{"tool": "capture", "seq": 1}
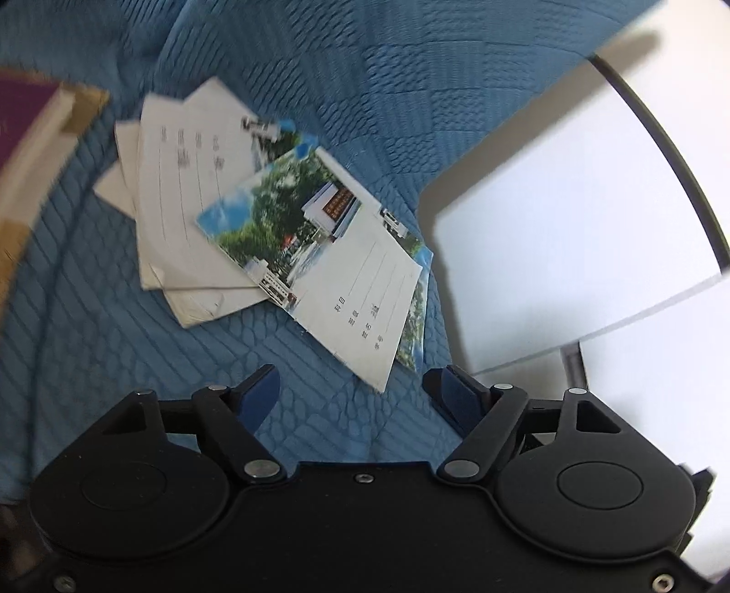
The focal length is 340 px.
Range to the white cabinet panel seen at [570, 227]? Approx. 14 in.
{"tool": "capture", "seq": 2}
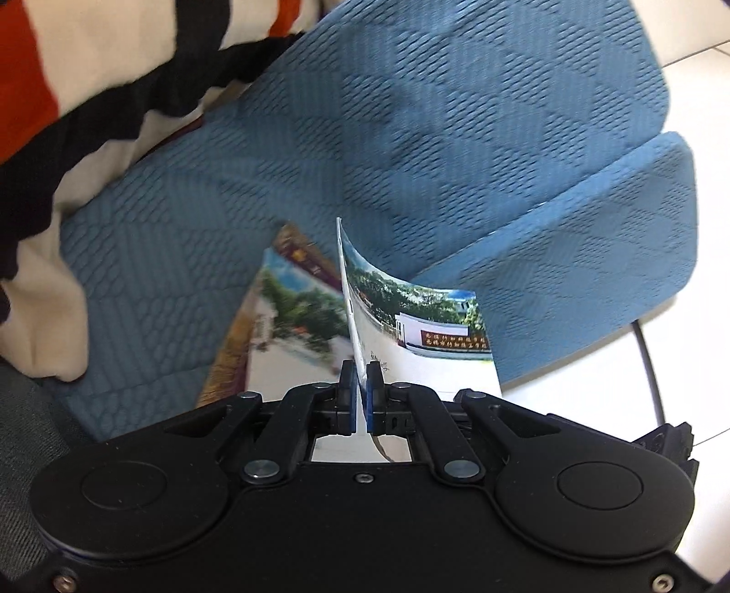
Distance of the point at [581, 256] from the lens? Approx. 17 in.
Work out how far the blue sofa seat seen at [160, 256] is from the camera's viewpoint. Approx. 9 in.
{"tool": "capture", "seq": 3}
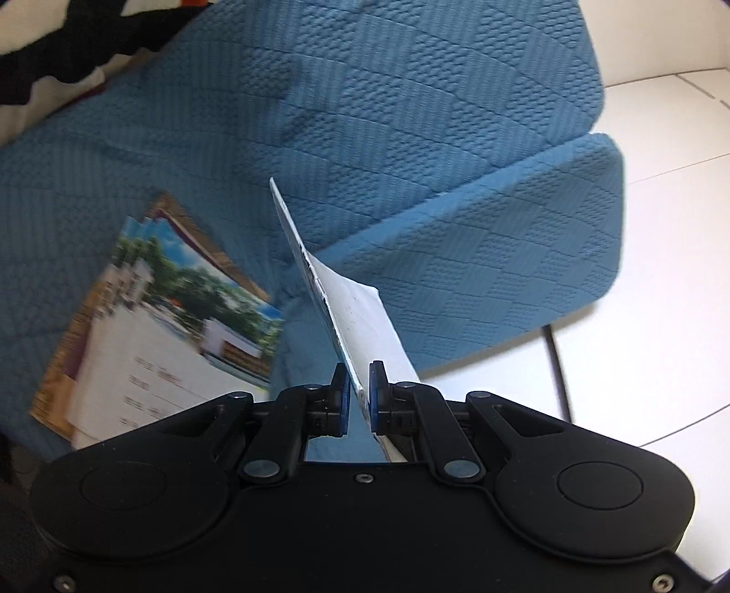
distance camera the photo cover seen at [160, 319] Approx. 9 in.
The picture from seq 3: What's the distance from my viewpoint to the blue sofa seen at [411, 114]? Approx. 14 in.
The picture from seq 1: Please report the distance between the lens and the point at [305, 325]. Approx. 9 in.
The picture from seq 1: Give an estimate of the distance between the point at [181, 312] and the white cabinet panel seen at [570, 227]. Approx. 16 in.
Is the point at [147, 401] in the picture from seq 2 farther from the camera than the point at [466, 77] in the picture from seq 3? No.
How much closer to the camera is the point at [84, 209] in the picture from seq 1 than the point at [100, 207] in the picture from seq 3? 3 in.
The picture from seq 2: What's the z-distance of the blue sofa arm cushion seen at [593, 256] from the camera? Approx. 17 in.
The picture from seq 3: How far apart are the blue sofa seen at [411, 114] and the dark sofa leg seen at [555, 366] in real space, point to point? Approx. 23 in.
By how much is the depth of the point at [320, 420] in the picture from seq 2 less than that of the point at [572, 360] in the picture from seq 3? 21 in.
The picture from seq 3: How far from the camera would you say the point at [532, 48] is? Approx. 11 in.
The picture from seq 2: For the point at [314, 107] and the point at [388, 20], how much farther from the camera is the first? Approx. 3 in.
